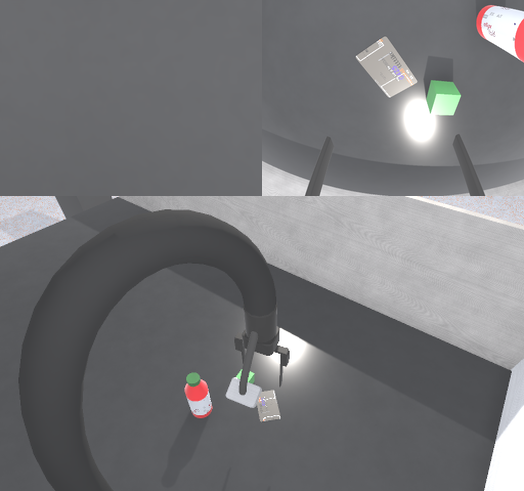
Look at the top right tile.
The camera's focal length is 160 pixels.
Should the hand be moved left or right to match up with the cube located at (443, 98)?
right

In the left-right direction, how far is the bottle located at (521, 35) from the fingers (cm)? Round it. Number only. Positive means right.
12

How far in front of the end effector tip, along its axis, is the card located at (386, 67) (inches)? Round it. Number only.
6

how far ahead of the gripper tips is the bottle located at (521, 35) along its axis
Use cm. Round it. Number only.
4

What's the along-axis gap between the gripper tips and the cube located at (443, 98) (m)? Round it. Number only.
0.11

